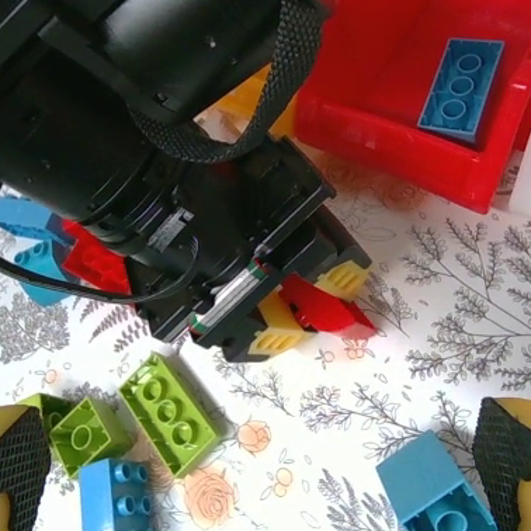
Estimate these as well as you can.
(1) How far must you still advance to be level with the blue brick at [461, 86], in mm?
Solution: about 242 millimeters
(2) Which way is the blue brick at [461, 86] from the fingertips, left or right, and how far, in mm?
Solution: right 118 millimeters
